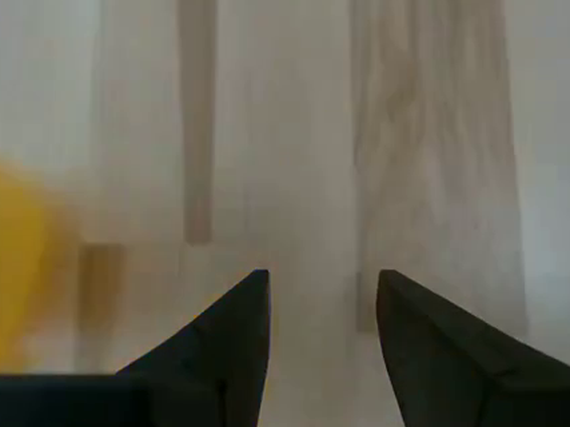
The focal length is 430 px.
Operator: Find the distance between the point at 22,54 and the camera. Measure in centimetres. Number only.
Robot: 16.2
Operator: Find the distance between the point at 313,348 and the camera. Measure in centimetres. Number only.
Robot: 12.8
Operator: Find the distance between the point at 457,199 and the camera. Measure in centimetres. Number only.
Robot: 12.9
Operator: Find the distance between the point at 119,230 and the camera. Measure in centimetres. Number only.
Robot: 14.4
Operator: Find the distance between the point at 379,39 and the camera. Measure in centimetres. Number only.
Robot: 14.1
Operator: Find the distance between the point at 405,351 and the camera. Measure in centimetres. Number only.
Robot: 8.5
